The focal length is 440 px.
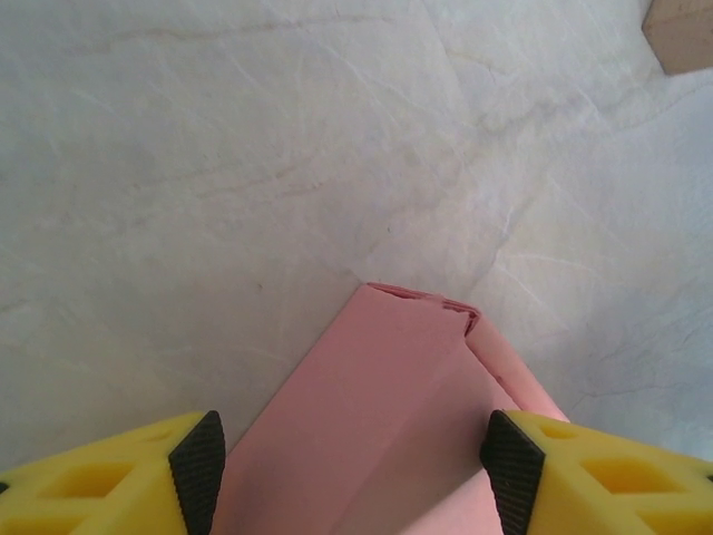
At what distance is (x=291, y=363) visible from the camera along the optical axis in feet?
0.363

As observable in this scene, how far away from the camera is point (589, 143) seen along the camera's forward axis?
0.163 meters

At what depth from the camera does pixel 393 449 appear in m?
0.083

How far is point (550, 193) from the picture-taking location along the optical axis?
6.10 inches

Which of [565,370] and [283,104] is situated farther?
[565,370]

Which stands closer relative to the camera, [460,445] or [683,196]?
[460,445]

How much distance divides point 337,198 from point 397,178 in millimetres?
20

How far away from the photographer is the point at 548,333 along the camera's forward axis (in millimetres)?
167

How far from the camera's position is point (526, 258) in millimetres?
153

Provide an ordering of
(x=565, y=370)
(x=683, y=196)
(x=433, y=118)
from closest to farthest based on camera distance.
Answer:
1. (x=433, y=118)
2. (x=565, y=370)
3. (x=683, y=196)

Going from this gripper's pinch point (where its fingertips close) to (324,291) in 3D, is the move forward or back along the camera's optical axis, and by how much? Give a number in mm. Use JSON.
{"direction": "forward", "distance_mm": 20}

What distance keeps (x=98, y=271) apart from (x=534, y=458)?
0.086m

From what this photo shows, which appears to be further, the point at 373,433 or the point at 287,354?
the point at 287,354

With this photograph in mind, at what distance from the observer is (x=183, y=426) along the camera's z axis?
8.1cm

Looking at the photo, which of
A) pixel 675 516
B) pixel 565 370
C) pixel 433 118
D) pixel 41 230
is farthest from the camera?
pixel 565 370

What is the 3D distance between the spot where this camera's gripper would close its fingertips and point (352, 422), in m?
0.005

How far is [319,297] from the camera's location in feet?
0.367

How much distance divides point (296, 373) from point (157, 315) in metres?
0.036

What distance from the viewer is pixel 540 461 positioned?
0.069 meters

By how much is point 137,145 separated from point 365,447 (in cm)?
7.4

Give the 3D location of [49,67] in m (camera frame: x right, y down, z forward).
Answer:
(-0.053, -0.035, 0.076)

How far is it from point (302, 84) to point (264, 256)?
0.041 metres

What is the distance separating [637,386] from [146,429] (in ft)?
0.743

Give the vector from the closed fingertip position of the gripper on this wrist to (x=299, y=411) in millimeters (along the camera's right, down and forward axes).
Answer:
(-13, -2, 7)

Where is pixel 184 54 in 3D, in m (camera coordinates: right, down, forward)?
(-0.033, -0.043, 0.087)

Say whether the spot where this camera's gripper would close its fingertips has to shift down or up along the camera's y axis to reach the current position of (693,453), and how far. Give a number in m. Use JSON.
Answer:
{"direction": "down", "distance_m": 0.078}

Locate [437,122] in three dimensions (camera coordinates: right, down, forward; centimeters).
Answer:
(2.5, -4.1, 12.3)
